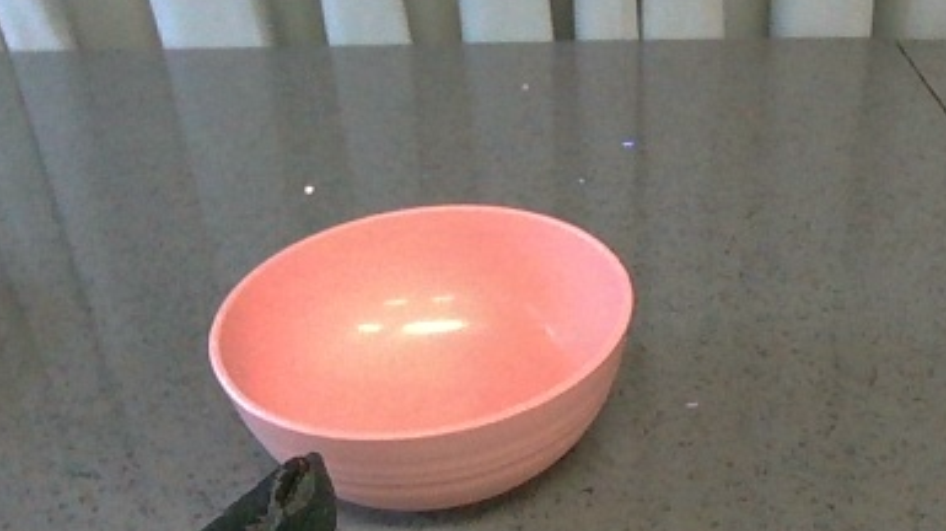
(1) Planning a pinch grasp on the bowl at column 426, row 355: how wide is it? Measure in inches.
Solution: Approximately 4.9 in
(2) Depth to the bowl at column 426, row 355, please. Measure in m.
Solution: Approximately 0.380 m
